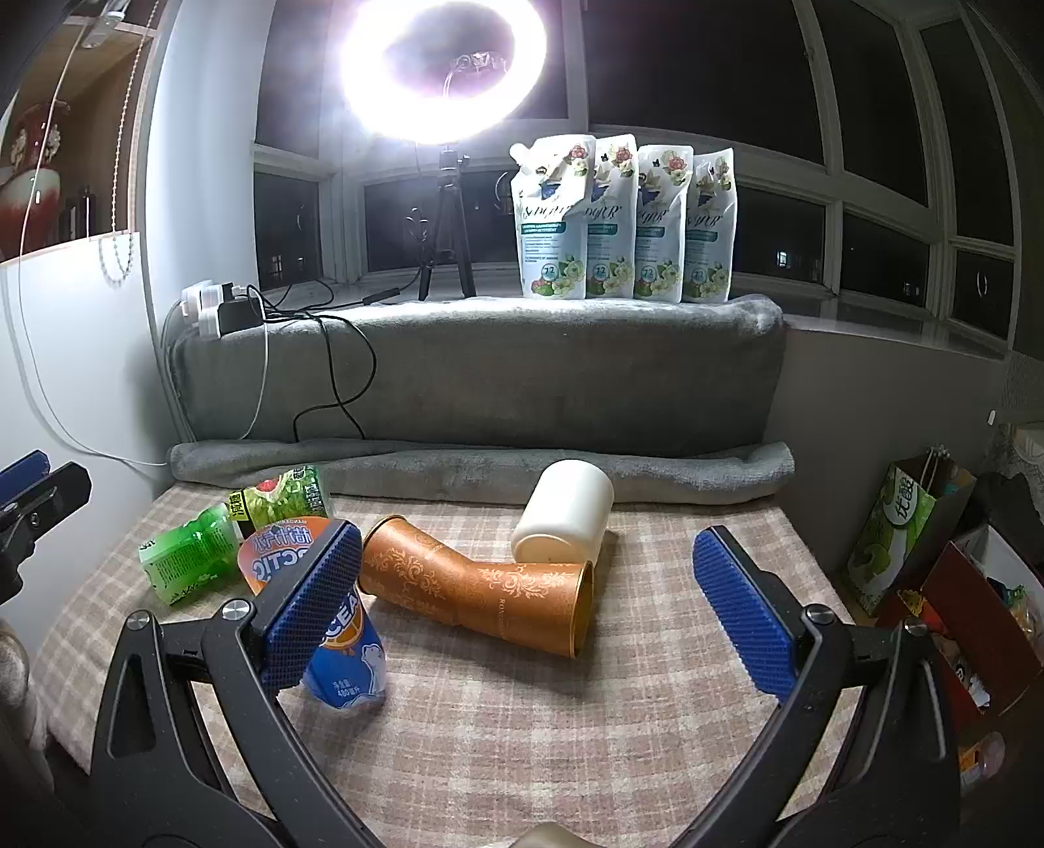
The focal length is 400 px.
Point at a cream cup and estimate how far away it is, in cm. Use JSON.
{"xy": [565, 522], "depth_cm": 29.2}
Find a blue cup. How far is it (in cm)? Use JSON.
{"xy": [346, 646], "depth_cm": 17.8}
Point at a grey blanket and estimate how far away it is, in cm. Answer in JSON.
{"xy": [522, 379], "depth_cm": 41.8}
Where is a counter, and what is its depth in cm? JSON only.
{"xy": [588, 731], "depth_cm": 18.9}
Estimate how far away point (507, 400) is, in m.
0.428
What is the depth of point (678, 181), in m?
0.432
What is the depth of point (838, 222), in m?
0.921
